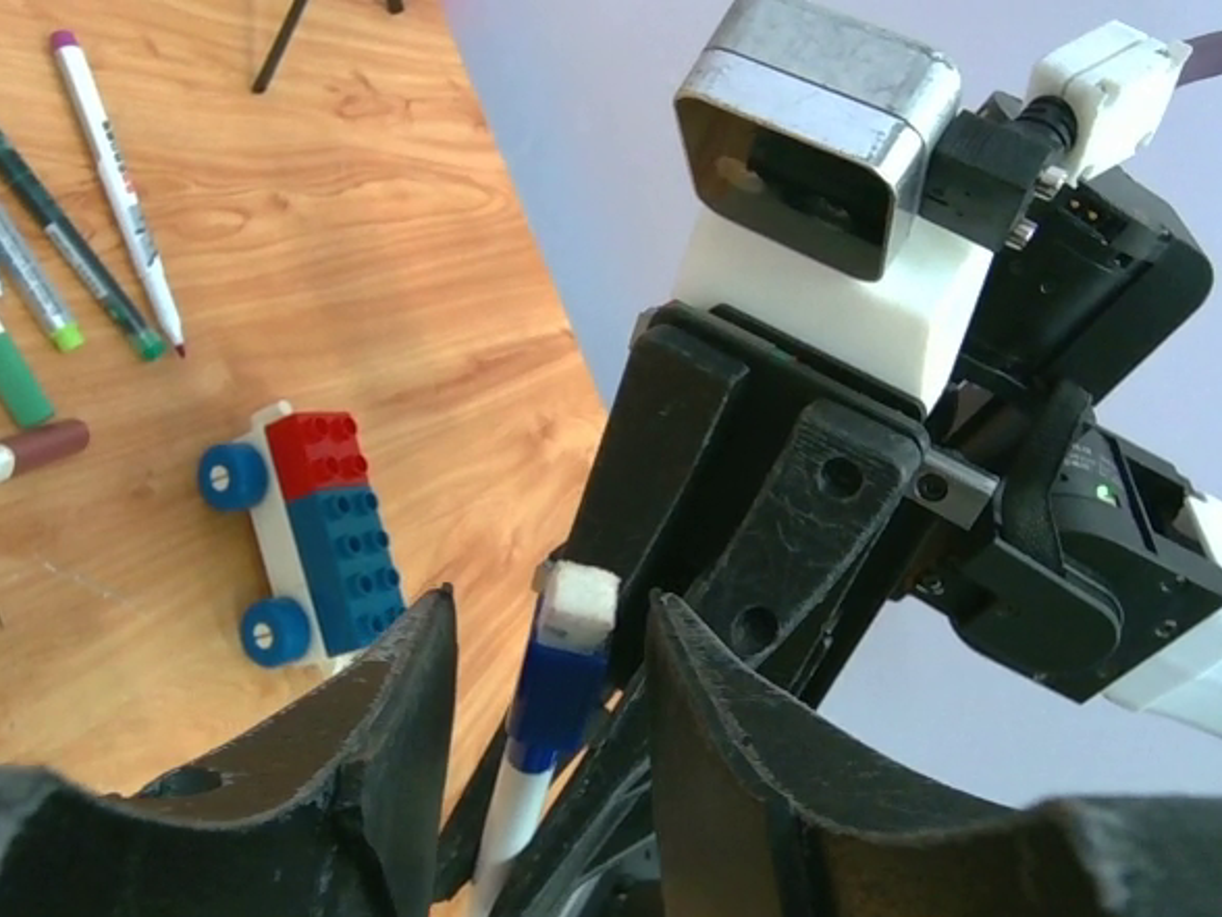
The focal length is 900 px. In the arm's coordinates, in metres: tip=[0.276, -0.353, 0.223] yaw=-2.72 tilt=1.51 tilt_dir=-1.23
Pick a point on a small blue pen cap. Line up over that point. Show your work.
Small blue pen cap: pixel (560, 691)
Where the gripper would land: (552, 612)
Offset right in the image ≈ 0.001 m
Offset up in the image ≈ -0.014 m
Image right, in the arm's axes = (cos(yaw), sin(yaw)) = (cos(-2.72), sin(-2.72)) = (-0.912, -0.409)
Image up, in the arm's axes = (-sin(yaw), cos(yaw)) = (0.409, -0.912)
Move = offset right · image right + offset up · image up = 0.001 · (-0.912, -0.409) + (-0.014) · (0.409, -0.912) = (-0.007, 0.012) m
Target = tip + move = (0.276, -0.353) + (-0.007, 0.012) = (0.269, -0.341) m
Distance to move = √((-0.007)² + 0.012²) = 0.014 m
Already lined up (within 0.02 m)? 0.014 < 0.02, so yes
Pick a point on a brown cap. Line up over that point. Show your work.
Brown cap: pixel (50, 441)
Where the gripper would land: (552, 612)
Offset right in the image ≈ -0.013 m
Offset up in the image ≈ 0.113 m
Image right, in the arm's axes = (cos(yaw), sin(yaw)) = (cos(-2.72), sin(-2.72)) = (-0.912, -0.409)
Image up, in the arm's axes = (-sin(yaw), cos(yaw)) = (0.409, -0.912)
Move = offset right · image right + offset up · image up = -0.013 · (-0.912, -0.409) + 0.113 · (0.409, -0.912) = (0.058, -0.098) m
Target = tip + move = (0.276, -0.353) + (0.058, -0.098) = (0.334, -0.451) m
Distance to move = √(0.058² + (-0.098)²) = 0.114 m
Already lined up (within 0.02 m)? 0.114 ≥ 0.02, so no
